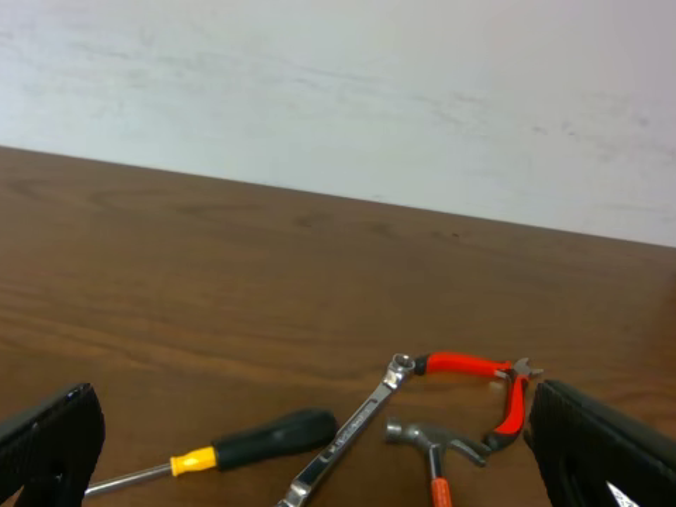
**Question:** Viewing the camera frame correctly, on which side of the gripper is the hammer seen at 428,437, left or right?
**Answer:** right

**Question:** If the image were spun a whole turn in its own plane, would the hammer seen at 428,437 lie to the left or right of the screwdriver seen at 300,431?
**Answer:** right

